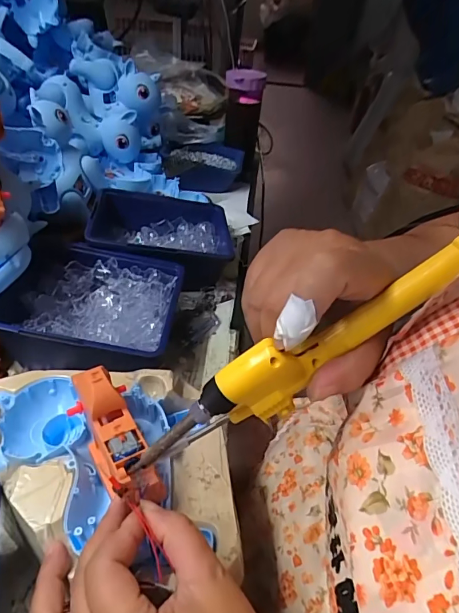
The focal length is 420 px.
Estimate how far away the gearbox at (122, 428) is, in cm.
26.5
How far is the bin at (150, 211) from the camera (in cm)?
53.0
